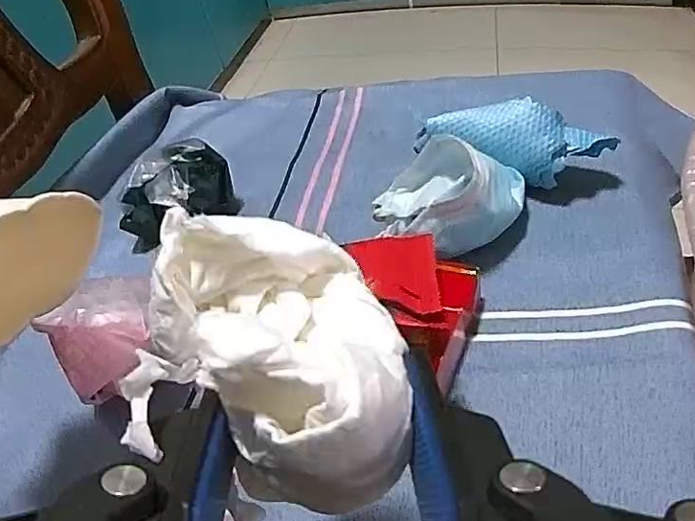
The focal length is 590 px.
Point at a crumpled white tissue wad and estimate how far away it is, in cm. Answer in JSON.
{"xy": [297, 365], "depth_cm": 10.2}
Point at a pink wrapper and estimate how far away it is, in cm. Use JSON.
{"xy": [100, 341], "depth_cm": 24.5}
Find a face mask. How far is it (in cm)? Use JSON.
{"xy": [450, 197], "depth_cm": 28.1}
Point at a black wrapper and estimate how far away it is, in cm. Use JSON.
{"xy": [182, 183], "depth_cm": 36.2}
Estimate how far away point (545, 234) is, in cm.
30.5
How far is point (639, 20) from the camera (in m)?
1.363
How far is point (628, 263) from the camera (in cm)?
27.4
